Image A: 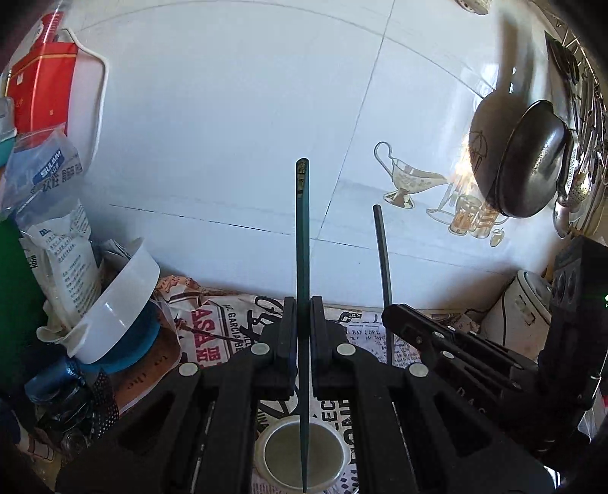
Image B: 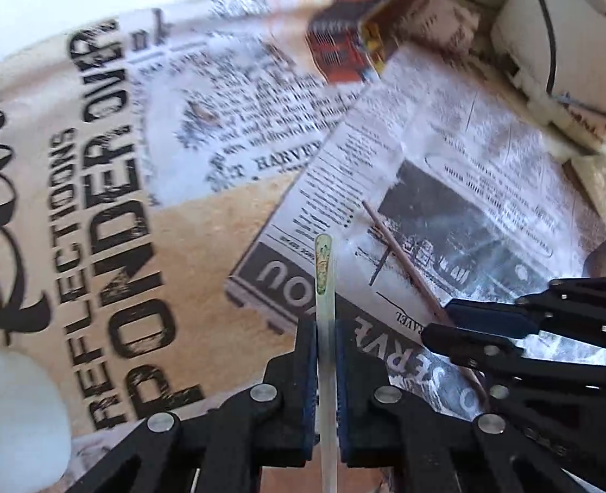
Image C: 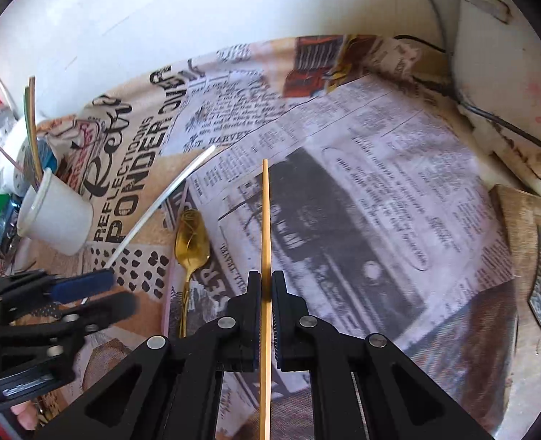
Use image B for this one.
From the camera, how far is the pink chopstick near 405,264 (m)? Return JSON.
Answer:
{"answer_m": 0.191}
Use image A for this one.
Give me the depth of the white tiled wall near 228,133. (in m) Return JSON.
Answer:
{"answer_m": 0.238}
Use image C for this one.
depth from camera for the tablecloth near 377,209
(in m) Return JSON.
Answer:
{"answer_m": 0.157}
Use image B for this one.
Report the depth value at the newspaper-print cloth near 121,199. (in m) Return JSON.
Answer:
{"answer_m": 0.184}
